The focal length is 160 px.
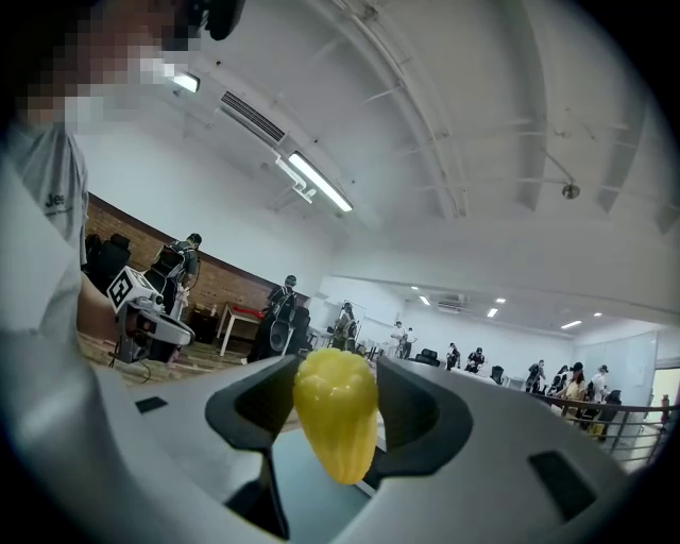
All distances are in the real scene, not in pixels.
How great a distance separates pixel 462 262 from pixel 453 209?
0.86 m

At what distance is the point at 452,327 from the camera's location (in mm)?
4890

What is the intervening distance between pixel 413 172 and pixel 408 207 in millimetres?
732

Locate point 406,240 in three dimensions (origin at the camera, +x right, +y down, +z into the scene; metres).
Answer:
(1.198, -0.662, 2.758)

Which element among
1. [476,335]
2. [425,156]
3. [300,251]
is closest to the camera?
[425,156]

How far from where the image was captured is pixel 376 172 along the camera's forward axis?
2.12 m

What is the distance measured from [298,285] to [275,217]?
1.53 metres

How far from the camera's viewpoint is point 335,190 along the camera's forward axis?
204.5cm

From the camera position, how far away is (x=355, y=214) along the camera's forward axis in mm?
3117

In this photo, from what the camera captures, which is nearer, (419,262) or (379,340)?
(419,262)

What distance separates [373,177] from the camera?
223.1 centimetres

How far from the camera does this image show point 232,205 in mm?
2440

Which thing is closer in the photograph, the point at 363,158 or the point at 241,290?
the point at 363,158

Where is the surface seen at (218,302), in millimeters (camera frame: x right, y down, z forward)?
(-2244, 463, 2529)

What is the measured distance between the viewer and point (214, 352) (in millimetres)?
1970

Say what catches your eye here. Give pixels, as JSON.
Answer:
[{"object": "corn cob", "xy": [336, 413]}]

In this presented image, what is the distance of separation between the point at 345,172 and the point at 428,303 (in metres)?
5.08

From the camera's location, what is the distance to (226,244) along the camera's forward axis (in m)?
2.48
